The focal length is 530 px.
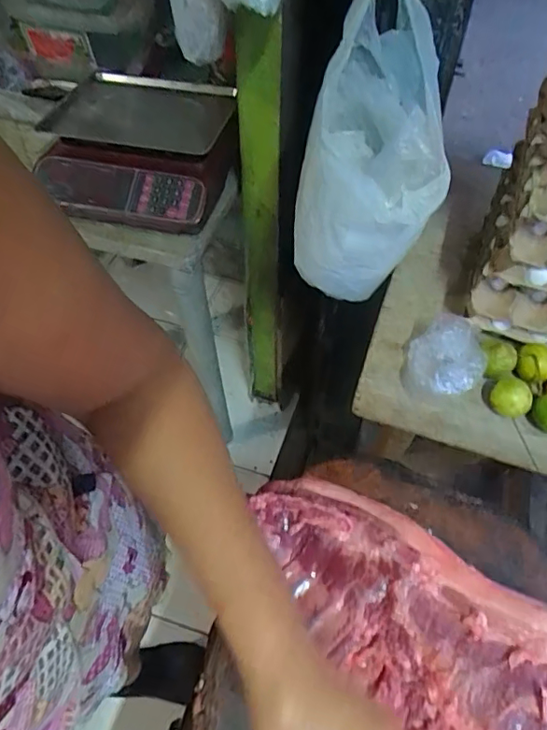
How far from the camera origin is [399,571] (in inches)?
19.58

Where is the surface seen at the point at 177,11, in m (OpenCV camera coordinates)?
(-0.114, -0.423, 0.627)

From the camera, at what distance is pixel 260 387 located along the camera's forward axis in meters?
1.494

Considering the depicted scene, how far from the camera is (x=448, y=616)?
1.552 ft

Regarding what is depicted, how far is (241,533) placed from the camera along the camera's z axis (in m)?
0.362

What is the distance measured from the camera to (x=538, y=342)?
24.81 inches

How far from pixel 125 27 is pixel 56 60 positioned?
0.167 meters

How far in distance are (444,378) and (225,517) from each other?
317 mm

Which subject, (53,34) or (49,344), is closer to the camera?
(49,344)

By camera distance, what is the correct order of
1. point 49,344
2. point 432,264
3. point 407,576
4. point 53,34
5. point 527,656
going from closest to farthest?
point 49,344 → point 527,656 → point 407,576 → point 432,264 → point 53,34

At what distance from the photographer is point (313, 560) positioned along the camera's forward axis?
530 mm

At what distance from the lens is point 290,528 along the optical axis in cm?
54.3

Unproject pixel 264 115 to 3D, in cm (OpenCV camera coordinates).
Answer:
(-1.4, -41.3, 86.5)

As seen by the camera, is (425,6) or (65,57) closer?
(425,6)

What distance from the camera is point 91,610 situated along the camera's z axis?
444mm

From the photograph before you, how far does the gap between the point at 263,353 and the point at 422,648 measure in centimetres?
97.6

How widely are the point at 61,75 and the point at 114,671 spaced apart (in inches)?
45.40

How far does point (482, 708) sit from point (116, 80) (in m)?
1.177

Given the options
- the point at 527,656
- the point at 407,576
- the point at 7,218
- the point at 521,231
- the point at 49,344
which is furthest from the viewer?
the point at 521,231

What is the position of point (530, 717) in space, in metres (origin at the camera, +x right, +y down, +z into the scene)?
(0.199, 0.272, 0.412)

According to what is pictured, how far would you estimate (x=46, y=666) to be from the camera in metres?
0.395

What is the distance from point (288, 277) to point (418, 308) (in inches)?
17.98

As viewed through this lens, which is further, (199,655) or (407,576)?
(199,655)
